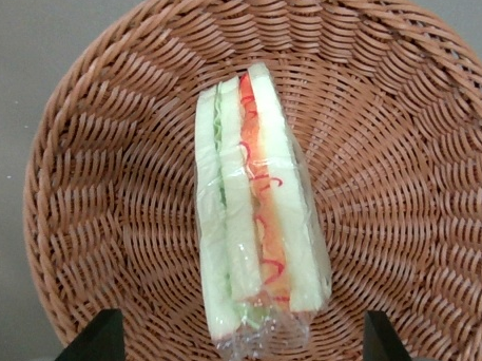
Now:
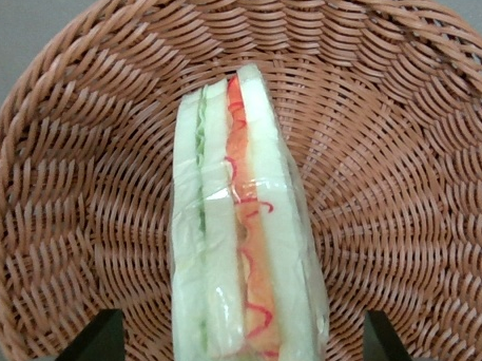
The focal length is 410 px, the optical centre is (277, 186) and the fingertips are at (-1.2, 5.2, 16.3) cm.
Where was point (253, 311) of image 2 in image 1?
[268, 264]
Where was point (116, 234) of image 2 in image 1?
[142, 216]
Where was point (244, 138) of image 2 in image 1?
[256, 126]
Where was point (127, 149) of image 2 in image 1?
[151, 140]
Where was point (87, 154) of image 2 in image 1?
[116, 145]
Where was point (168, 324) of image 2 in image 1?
[189, 295]
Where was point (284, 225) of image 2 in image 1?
[291, 195]
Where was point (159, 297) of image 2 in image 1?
[181, 271]
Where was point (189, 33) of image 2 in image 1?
[205, 37]
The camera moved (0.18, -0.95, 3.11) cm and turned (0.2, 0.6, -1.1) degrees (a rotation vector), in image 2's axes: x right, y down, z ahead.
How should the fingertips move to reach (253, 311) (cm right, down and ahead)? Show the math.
Match in image 1: (268, 264)
Lens distortion: small
With the camera's turn undone = (268, 264) rotated by (-0.2, -0.6, 1.1) degrees = (262, 265)
Parallax in y = 265 − 311 = -46 px
Pixels from centre = 265 − 186 = 79 px
Depth = (focal length × move down − pixels from centre × move ahead) ÷ parallax = (410 × (-0.95) − 79 × 3.11) ÷ (-46) = (-389.5 − 245.69) ÷ (-46) = -635.19 ÷ (-46) = 13.8 cm
Right of the camera = (x − centre x) × depth ÷ focal length = (253 − 277) × 13.8 ÷ 410 = -0.8 cm
Down from the camera = (y − centre y) × depth ÷ focal length = (311 − 186) × 13.8 ÷ 410 = 4.2 cm
Offset = (right, down, depth) − fingertips = (-0.8, 4.2, 13.8) − (-1.2, 5.2, 16.3) = (0.4, -1.0, -2.5) cm
If I closed now, would that point be between the fingertips? maybe
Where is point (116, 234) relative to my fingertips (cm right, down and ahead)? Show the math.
Match in image 1: (142, 216)
Lens distortion: small
With the camera's turn undone = (142, 216) rotated by (-0.2, -0.6, 1.1) degrees = (137, 215)
Parallax in x = 137 − 116 = 21 px
Pixels from centre = 137 − 277 = -140 px
Depth = (focal length × move right − pixels from centre × move ahead) ÷ parallax = (410 × 0.18 − (-140) × 3.11) ÷ 21 = (73.8 − (-435.4)) ÷ 21 = 509.2 ÷ 21 = 24.2 cm
Right of the camera = (x − centre x) × depth ÷ focal length = (116 − 277) × 24.2 ÷ 410 = -9.5 cm
Down from the camera = (y − centre y) × depth ÷ focal length = (234 − 186) × 24.2 ÷ 410 = 2.8 cm
Offset = (right, down, depth) − fingertips = (-9.5, 2.8, 24.2) − (-1.2, 5.2, 16.3) = (-8.3, -2.4, 7.9) cm
If I closed now, would that point be between the fingertips? no
